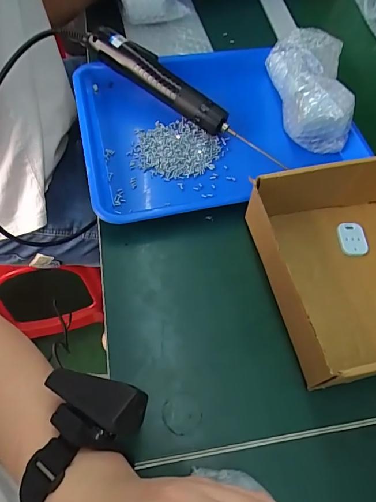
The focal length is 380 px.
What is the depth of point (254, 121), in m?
0.460
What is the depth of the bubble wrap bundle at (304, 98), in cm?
49.3
